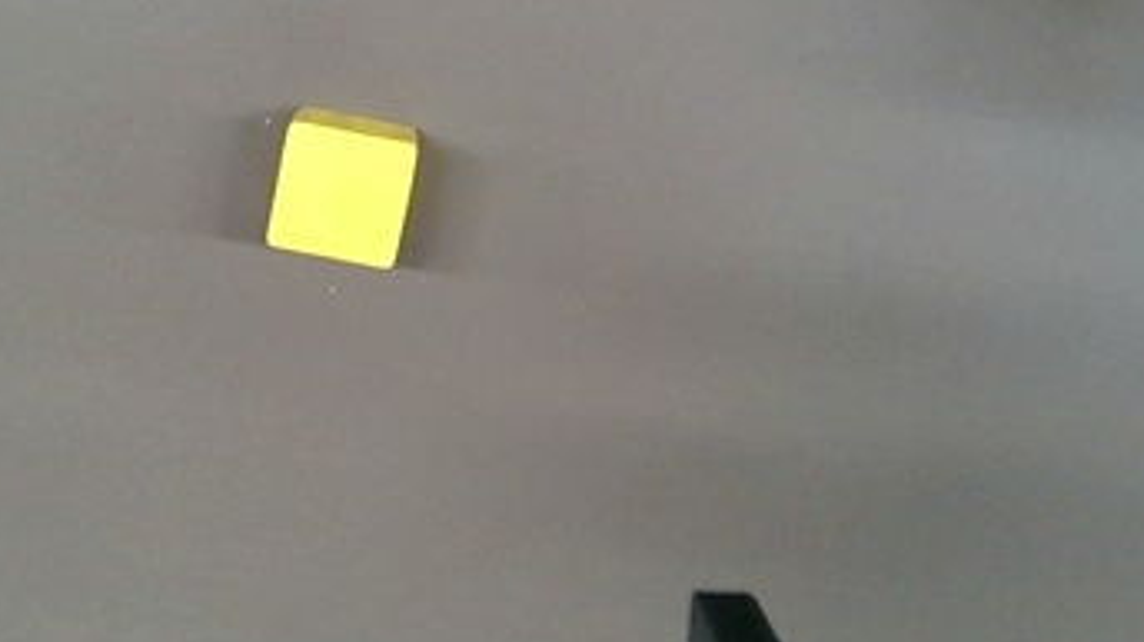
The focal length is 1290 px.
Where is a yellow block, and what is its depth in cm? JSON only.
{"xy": [344, 184], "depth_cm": 48.8}
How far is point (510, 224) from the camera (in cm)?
54.0
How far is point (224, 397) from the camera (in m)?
0.552
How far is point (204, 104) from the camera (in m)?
0.532
